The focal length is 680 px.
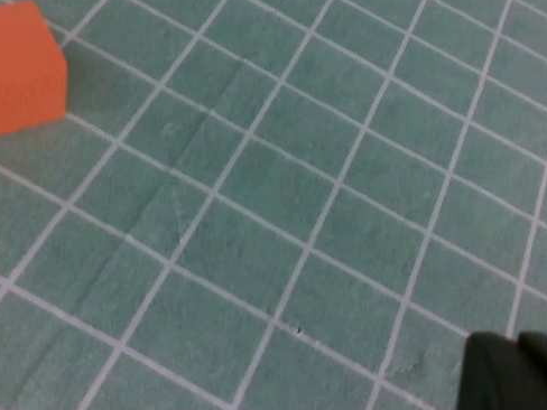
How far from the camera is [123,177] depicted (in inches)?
11.46

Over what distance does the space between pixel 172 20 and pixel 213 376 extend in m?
0.18

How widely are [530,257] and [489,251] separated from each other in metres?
0.02

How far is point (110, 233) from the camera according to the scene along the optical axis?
276 millimetres

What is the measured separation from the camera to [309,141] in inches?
13.16

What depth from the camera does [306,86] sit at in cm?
35.2

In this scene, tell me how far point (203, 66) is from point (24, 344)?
161mm

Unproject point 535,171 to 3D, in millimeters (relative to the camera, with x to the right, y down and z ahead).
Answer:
(139, -18, 372)

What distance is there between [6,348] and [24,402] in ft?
0.07

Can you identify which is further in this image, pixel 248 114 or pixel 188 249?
pixel 248 114

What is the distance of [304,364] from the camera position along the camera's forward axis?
0.28 m

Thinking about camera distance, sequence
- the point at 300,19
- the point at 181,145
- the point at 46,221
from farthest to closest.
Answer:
the point at 300,19
the point at 181,145
the point at 46,221

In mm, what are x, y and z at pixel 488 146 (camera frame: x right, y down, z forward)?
(114, -32, 371)

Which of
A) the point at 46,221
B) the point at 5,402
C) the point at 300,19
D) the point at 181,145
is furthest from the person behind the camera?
the point at 300,19

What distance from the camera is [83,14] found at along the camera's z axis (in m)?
0.33

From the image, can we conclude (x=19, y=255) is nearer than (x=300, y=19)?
Yes

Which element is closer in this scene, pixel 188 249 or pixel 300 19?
pixel 188 249

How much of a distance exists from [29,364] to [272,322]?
0.10 meters

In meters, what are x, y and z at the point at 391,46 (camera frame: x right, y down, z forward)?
(0.067, -0.090, 0.388)

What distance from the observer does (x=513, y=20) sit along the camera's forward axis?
17.12 inches

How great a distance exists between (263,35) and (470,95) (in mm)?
122

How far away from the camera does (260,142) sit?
32.4cm

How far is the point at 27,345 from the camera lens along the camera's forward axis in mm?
246
